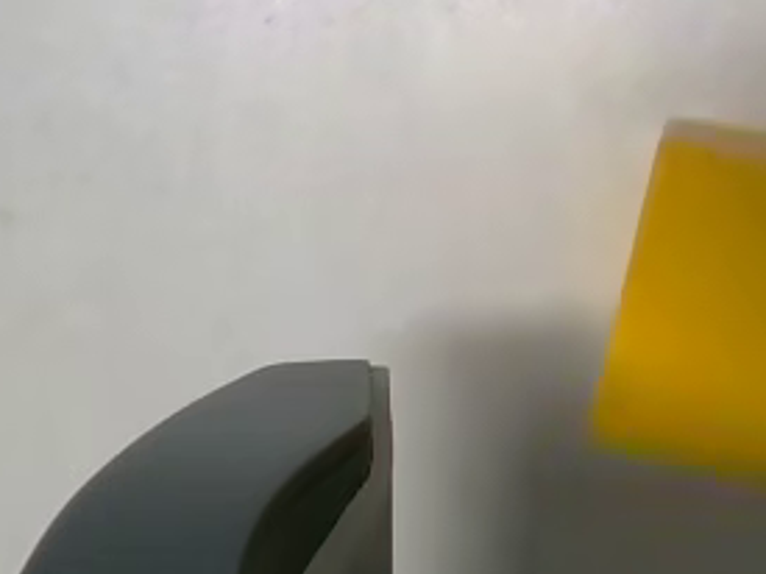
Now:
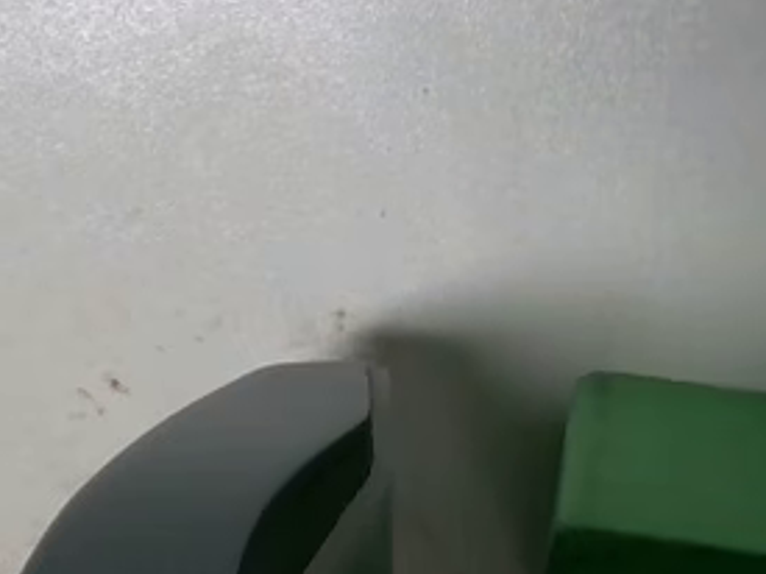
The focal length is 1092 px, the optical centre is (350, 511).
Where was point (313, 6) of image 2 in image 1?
out of view
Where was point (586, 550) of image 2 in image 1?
moved
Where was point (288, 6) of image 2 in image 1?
out of view
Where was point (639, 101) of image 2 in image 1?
out of view
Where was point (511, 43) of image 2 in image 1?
out of view
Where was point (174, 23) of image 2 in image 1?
out of view
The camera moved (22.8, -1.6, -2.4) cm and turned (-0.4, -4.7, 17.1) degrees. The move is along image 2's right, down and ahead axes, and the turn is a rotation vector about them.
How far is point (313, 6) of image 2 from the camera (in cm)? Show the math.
Match in image 1: out of view, so can't triangulate
Estimated depth ≈ 12.9 cm
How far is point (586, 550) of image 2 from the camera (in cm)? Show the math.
Match in image 1: it moved, so can't triangulate
Estimated depth ≈ 11.1 cm
